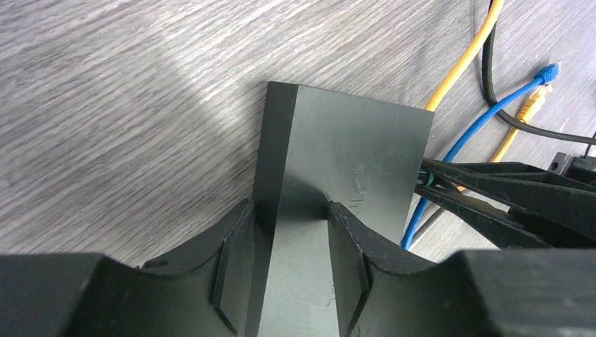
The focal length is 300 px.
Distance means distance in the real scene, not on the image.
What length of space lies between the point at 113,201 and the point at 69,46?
0.188ft

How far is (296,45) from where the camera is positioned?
14.5 cm

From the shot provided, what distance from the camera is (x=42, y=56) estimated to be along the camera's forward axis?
96 mm

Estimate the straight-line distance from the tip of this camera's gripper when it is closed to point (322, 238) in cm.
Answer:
3.0

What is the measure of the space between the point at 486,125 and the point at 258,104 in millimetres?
232

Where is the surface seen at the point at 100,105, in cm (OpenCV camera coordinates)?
(-7.1, -2.3, 10.8)

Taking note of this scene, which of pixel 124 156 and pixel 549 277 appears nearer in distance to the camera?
pixel 549 277

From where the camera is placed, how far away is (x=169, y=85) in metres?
0.119

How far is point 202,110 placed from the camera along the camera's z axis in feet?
0.423

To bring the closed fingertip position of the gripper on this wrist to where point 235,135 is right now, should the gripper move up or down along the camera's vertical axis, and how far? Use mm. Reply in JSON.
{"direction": "up", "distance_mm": 34}

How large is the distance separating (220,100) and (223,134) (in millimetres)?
15

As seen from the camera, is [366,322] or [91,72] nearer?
[366,322]

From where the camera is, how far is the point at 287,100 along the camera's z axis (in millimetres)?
129

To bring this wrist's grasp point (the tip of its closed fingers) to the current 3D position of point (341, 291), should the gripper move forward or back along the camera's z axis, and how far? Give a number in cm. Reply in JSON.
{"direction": "back", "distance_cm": 4.9}

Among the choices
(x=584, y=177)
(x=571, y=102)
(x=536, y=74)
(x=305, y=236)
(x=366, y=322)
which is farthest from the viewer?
(x=571, y=102)

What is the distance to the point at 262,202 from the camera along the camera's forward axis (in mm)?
149

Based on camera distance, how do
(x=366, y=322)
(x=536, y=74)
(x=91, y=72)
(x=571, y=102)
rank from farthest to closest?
(x=571, y=102)
(x=536, y=74)
(x=91, y=72)
(x=366, y=322)

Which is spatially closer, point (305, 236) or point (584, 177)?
point (305, 236)

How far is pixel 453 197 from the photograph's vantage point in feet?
0.681

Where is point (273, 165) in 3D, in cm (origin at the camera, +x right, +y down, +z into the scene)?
(-1.1, -0.2, 14.0)

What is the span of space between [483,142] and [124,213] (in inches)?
11.59

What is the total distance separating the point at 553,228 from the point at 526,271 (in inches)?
7.60

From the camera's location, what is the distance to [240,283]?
0.101 meters

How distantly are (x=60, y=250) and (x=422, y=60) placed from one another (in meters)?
0.219

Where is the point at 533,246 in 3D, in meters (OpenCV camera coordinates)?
(0.136, 0.045, 0.174)

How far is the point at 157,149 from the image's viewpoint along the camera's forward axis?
0.124 m

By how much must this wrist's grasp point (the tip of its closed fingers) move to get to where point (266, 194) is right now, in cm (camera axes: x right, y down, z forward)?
(-1.2, -0.6, -0.3)
